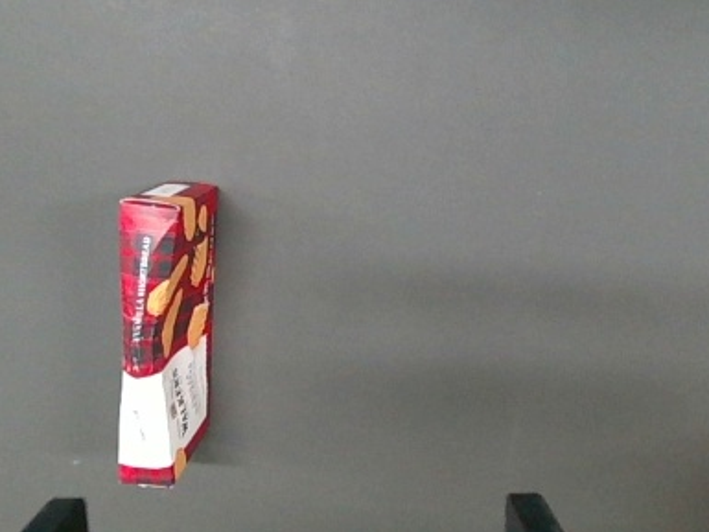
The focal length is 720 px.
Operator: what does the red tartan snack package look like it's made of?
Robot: thin cardboard
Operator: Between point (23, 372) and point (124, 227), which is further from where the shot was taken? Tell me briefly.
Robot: Point (23, 372) is the more distant one.
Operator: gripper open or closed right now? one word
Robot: Open
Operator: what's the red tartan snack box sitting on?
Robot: a plain grey surface
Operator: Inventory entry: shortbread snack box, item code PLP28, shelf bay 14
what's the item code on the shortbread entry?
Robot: The item code is PLP28.
